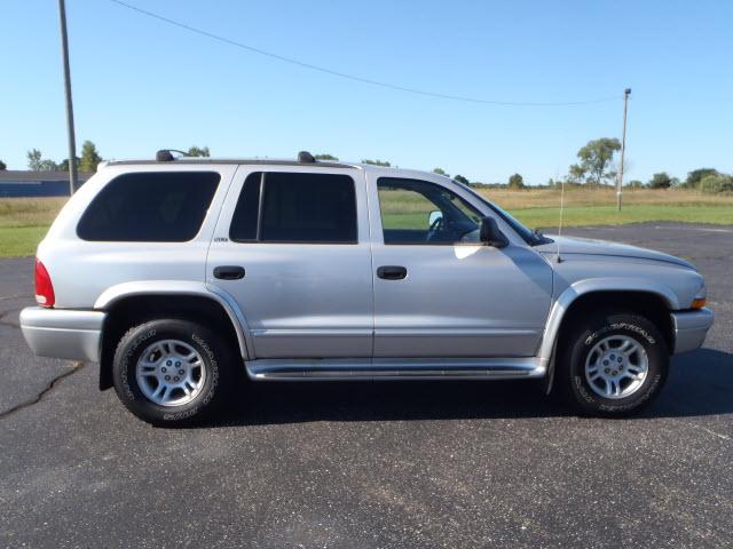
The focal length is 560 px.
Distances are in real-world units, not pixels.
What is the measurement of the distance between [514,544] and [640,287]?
7.17 ft

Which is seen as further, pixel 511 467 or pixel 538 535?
pixel 511 467

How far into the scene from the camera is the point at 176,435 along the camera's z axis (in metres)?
3.89

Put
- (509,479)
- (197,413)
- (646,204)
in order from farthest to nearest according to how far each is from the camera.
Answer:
(646,204)
(197,413)
(509,479)

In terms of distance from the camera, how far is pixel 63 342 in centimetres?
382

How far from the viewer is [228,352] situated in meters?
3.94

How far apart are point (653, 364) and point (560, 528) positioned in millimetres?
1831

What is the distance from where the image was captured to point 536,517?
2857mm

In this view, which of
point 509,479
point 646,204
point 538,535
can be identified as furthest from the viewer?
point 646,204

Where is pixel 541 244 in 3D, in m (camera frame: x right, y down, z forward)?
(1.27, -0.22, 4.10)

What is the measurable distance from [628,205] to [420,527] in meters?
54.5

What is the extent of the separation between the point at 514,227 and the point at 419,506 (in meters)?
2.10

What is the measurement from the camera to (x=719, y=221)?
96.9 ft

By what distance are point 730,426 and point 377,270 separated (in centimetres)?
275

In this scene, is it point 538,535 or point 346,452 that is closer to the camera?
point 538,535

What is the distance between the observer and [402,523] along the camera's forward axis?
281 centimetres

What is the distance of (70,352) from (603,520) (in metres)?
3.44

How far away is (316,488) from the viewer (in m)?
3.15

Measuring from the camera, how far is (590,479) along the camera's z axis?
3.25m

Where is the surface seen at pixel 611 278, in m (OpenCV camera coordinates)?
(1.73, 0.03, 3.98)

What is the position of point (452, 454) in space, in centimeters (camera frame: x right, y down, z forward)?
(55, 114, 355)

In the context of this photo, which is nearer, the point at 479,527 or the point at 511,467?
the point at 479,527

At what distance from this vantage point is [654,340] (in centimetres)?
406
